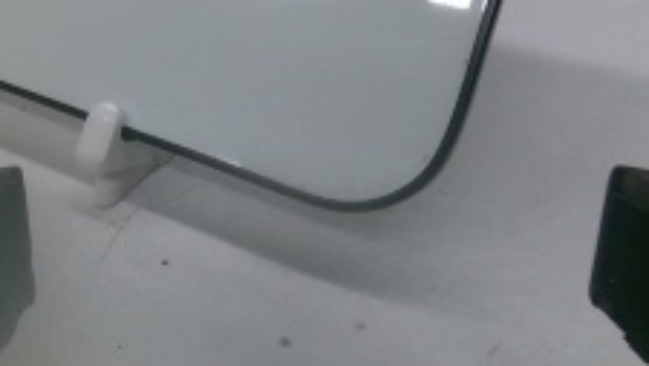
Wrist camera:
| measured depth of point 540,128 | 260 mm |
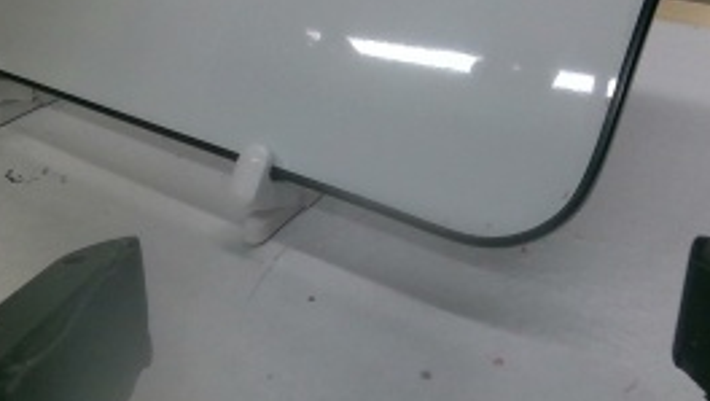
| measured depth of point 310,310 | 189 mm |
